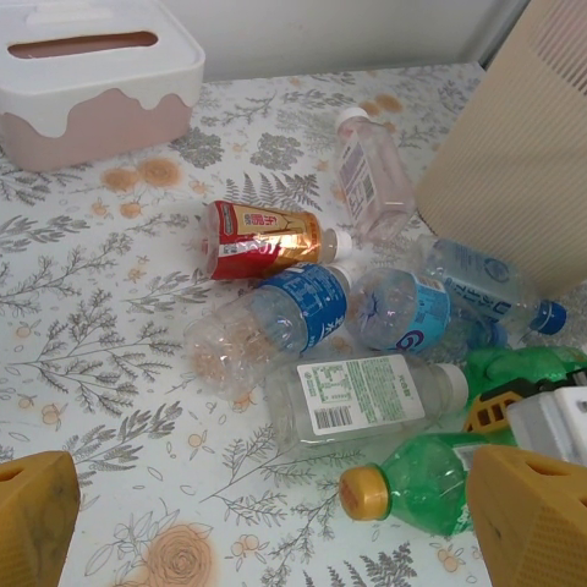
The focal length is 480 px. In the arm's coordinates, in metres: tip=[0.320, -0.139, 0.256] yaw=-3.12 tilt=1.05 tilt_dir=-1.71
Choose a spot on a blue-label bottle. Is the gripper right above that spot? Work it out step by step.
Blue-label bottle: at (287, 313)
Where the gripper would land: (163, 568)
Gap right in the image ≈ 0.069 m
Gap up in the image ≈ 0.163 m
Image right, in the arm's axes = (cos(yaw), sin(yaw)) = (cos(-3.12), sin(-3.12)) = (-1.000, -0.022)
Image up, in the arm's axes = (-sin(yaw), cos(yaw)) = (0.022, -1.000)
Move = gap right * image right + gap up * image up = 0.069 * (-1.000, -0.022) + 0.163 * (0.022, -1.000) = (-0.065, -0.165) m
New position = tip + move = (0.320, -0.139) + (-0.065, -0.165) = (0.255, -0.304) m
Distance to move = sqrt((-0.065)^2 + (-0.165)^2) = 0.177 m
Lined up (within 0.02 m)? 0.177 >= 0.02, so no
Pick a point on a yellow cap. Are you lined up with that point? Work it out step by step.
Yellow cap: at (365, 492)
Where the gripper would land: (163, 568)
Gap right in the image ≈ 0.111 m
Gap up in the image ≈ 0.039 m
Image right, in the arm's axes = (cos(yaw), sin(yaw)) = (cos(-3.12), sin(-3.12)) = (-1.000, -0.022)
Image up, in the arm's axes = (-sin(yaw), cos(yaw)) = (0.022, -1.000)
Move = gap right * image right + gap up * image up = 0.111 * (-1.000, -0.022) + 0.039 * (0.022, -1.000) = (-0.110, -0.041) m
New position = tip + move = (0.320, -0.139) + (-0.110, -0.041) = (0.210, -0.180) m
Distance to move = sqrt((-0.110)^2 + (-0.041)^2) = 0.117 m
Lined up (within 0.02 m)? 0.117 >= 0.02, so no
